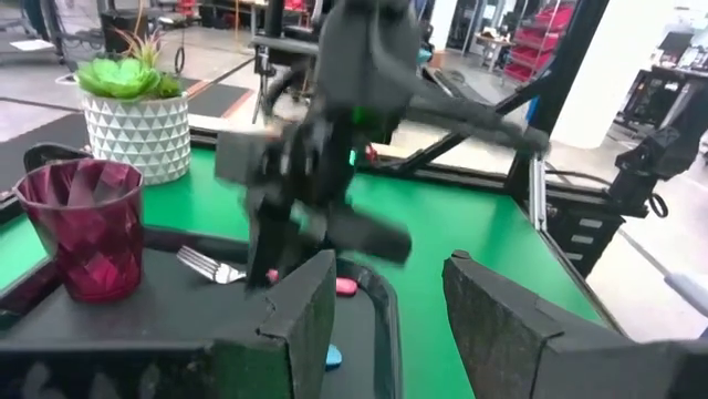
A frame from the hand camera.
Measuring the cup's sideways offset from the gripper along the camera's left-to-right axis, is it positive or negative?
Answer: negative
Scanning the photo from its left edge to its right, does the centre come after or before the cup?
Answer: after
Someone directly in front of the camera, looking back at it, wants to face the tray near <42, 317>. Should they turn right or left?
Answer: right
